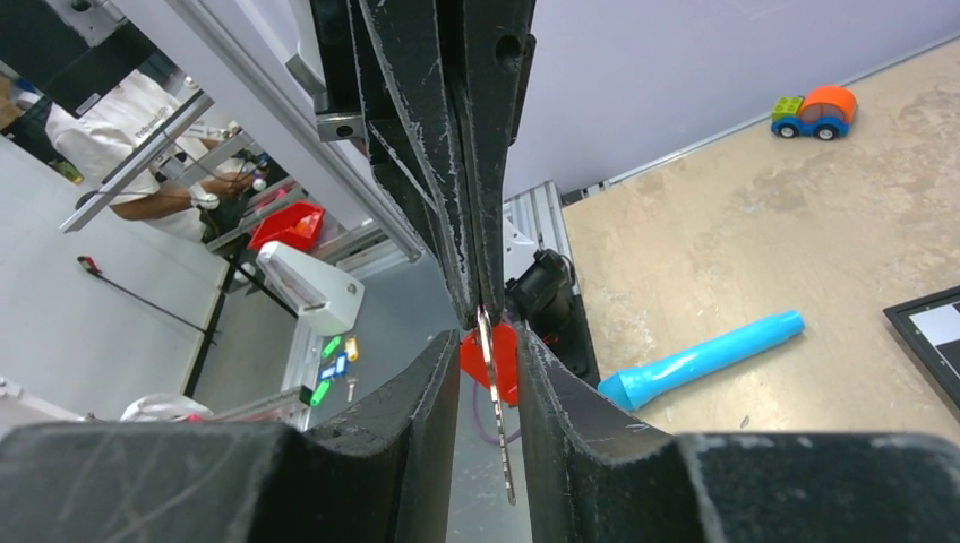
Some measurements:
The estimated width of the toy car seen at (814,115) is 5.9 centimeters.
The distance from the toy car seen at (814,115) to the thin silver key seen at (485,330) is 72.2 centimeters.
The estimated depth of the thin silver key seen at (485,330) from the camera is 15.4 centimeters.
